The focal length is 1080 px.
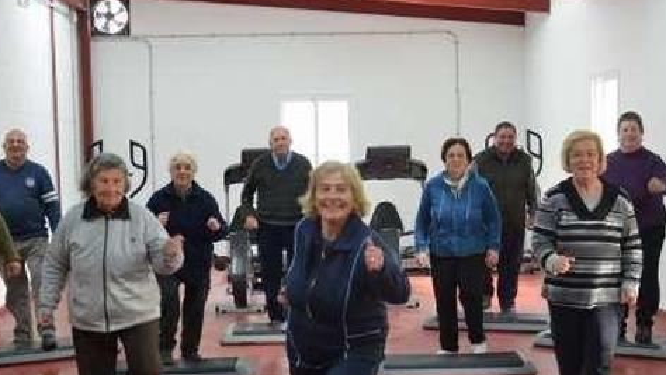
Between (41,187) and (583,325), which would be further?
(41,187)

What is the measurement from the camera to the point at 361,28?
13.6m

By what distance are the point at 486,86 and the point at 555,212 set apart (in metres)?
9.30

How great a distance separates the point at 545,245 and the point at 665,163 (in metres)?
3.28

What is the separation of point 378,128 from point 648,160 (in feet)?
22.8

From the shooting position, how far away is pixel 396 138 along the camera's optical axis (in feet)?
45.0

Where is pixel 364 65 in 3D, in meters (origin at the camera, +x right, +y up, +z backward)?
(0.40, 1.52, -13.65)

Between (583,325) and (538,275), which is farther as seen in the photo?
(538,275)

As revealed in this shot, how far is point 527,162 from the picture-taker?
791 centimetres

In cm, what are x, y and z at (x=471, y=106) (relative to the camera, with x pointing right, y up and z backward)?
(176, 103, -1380)

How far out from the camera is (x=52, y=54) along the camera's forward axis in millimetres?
11490

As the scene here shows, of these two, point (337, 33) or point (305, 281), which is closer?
point (305, 281)

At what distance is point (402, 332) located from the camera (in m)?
8.02

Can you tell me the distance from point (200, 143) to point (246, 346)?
20.8 feet

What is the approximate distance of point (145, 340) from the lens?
14.8ft

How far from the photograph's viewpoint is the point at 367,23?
13641 millimetres

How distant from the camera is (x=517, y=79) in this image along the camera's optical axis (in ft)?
45.5

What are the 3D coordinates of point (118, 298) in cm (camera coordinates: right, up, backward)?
(-86, -45, -438)

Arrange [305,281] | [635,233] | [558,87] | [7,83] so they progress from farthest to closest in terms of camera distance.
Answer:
1. [558,87]
2. [7,83]
3. [635,233]
4. [305,281]

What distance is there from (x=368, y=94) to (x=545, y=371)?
25.0 feet

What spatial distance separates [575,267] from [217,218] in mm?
2440

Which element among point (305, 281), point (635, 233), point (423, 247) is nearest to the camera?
point (305, 281)

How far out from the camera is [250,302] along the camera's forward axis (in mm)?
9360
